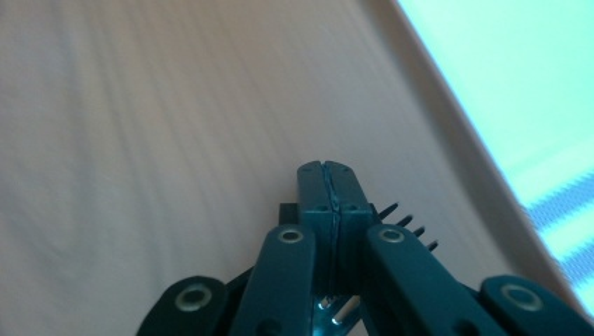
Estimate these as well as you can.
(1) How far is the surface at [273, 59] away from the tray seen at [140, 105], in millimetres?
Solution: 56 millimetres.
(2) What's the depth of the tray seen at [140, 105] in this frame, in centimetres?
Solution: 11.7 centimetres.
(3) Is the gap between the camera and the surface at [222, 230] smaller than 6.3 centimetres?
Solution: Nope.
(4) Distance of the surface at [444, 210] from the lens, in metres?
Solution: 0.117 metres.
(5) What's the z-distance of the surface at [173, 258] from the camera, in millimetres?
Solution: 105 millimetres.
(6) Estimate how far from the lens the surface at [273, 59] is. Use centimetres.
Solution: 12.7 centimetres.
